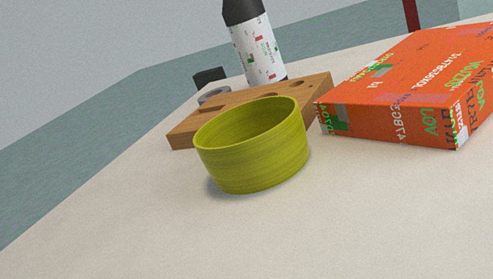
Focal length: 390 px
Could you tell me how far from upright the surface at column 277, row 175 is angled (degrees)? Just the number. 10
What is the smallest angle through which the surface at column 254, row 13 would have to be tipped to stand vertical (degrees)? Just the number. 0
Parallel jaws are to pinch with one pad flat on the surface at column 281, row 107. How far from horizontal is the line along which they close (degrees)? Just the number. 1
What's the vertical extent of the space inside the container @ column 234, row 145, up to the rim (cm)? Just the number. 4.8
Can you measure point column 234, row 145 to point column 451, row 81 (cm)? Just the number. 19.2
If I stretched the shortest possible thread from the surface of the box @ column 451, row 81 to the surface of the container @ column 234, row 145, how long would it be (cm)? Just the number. 2.0
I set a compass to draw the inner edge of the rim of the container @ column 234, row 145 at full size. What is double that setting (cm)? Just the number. 10.4
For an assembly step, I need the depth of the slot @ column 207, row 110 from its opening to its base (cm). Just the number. 0.7
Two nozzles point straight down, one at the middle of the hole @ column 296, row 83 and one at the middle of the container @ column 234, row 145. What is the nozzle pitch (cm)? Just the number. 16.5
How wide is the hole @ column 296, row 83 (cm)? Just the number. 2.1
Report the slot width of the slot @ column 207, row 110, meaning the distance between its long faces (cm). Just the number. 2.3
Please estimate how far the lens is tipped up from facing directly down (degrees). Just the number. 68
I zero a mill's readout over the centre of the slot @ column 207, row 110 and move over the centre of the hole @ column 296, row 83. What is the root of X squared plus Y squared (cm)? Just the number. 13.4
